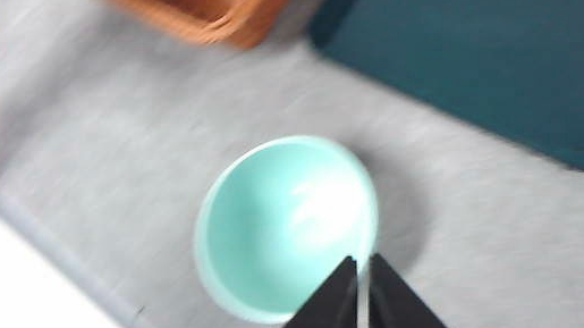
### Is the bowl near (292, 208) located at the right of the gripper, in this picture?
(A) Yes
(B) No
(B) No

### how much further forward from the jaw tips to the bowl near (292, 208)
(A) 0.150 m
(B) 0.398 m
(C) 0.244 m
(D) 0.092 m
(C) 0.244 m

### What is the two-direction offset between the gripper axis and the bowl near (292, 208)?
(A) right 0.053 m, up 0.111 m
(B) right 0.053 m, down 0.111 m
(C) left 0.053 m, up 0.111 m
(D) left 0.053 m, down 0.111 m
(D) left 0.053 m, down 0.111 m

